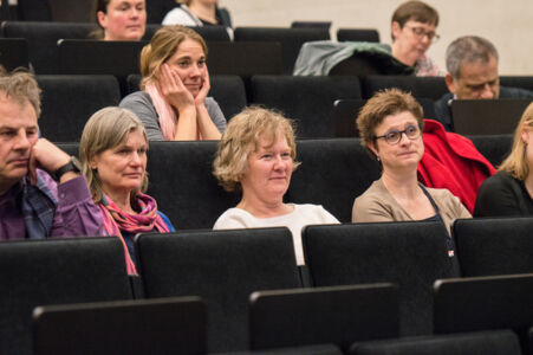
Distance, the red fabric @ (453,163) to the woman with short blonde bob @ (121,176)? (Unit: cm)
134.6 cm.

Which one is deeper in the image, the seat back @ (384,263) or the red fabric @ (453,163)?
The red fabric.

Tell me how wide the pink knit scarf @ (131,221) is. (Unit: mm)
240 mm.

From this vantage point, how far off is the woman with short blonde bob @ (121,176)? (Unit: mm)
4071 mm.

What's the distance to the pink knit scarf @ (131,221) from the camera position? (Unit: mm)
4083 mm.

